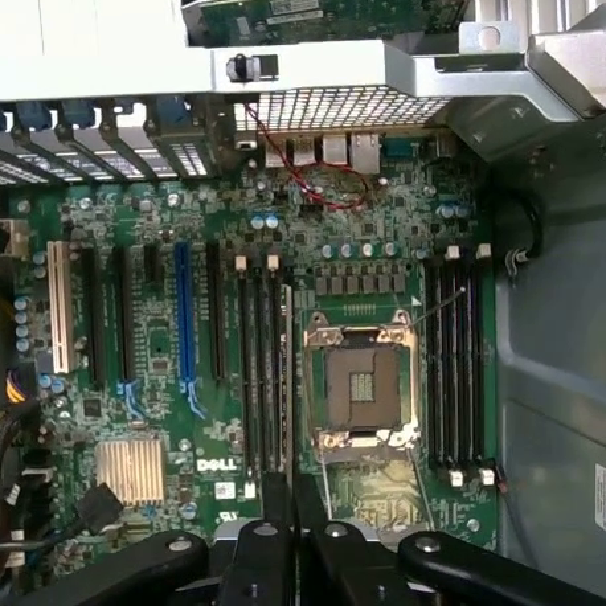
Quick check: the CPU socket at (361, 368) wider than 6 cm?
Yep
